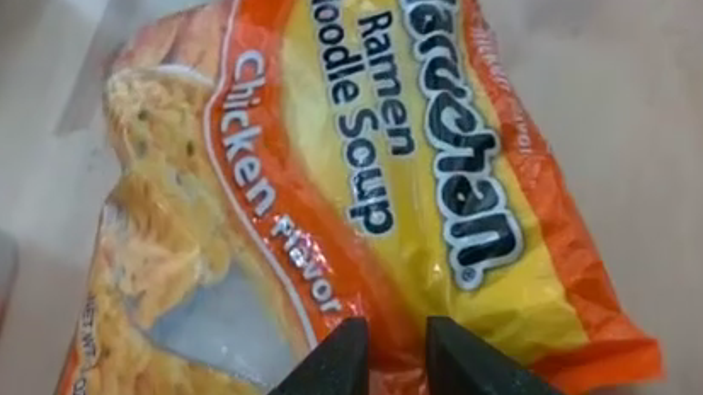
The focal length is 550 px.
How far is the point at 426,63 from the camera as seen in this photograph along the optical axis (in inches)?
4.64

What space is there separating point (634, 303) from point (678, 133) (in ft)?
0.137

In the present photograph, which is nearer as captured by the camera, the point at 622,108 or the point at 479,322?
the point at 479,322

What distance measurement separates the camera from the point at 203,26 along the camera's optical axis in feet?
0.492

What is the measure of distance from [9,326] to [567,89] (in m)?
0.164

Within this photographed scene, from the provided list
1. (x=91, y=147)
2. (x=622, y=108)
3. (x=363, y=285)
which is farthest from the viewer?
(x=91, y=147)

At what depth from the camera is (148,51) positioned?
155mm

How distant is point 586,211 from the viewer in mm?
116

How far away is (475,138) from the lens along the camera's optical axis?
10.9 cm

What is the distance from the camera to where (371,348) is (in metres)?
0.099

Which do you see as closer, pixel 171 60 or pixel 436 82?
pixel 436 82

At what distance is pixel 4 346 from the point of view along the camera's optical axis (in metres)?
0.150

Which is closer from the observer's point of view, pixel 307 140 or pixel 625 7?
pixel 307 140

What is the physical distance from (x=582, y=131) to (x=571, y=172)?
1.2 cm

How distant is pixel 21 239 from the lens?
17.5 centimetres

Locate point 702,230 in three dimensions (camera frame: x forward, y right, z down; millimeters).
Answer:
(106, 68, 6)

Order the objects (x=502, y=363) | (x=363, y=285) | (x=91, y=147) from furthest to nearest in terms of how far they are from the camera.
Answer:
(x=91, y=147) > (x=363, y=285) > (x=502, y=363)

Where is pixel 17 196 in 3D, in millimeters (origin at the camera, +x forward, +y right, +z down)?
(188, -115, 0)

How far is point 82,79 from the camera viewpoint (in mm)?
219

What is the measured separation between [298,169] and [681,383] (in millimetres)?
82

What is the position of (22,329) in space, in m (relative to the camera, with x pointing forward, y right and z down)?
(0.151, -0.093, 0.037)

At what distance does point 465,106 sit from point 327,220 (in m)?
0.036

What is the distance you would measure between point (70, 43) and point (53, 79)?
2.1 centimetres
